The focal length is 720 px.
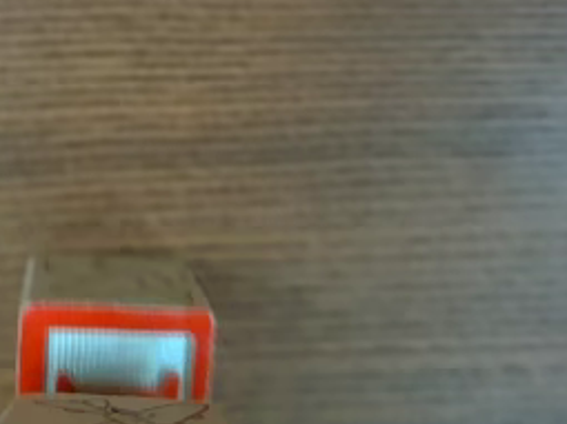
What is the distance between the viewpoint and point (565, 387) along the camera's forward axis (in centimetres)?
16.8

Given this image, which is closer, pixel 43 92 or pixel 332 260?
pixel 43 92

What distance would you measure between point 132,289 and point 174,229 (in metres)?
0.025

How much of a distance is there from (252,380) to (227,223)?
0.109 ft

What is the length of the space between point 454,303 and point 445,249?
12 mm

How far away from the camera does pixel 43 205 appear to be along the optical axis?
0.130 meters

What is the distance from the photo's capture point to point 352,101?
0.142 meters

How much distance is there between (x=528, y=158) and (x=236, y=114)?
0.192 feet

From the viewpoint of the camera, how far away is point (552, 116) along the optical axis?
6.08 inches

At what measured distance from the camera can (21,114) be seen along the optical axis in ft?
0.412

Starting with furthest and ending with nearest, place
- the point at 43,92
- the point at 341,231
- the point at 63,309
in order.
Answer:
1. the point at 341,231
2. the point at 43,92
3. the point at 63,309

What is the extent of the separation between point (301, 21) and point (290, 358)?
6.6 centimetres

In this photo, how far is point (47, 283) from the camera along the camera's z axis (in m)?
0.114

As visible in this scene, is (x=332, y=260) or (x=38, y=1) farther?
(x=332, y=260)

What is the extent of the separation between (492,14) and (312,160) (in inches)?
1.70

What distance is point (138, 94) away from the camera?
131 mm

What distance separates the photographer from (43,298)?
10.6 centimetres

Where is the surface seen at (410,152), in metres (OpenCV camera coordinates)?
(0.023, -0.012, 0.148)

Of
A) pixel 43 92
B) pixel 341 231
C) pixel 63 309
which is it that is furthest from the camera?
pixel 341 231

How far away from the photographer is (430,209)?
5.96 inches

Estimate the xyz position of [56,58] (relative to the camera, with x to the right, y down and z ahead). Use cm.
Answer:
(-4.1, -2.8, 12.5)

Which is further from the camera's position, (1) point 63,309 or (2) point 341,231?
(2) point 341,231

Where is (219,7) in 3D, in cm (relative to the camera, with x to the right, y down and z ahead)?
(-1.2, -3.7, 13.2)
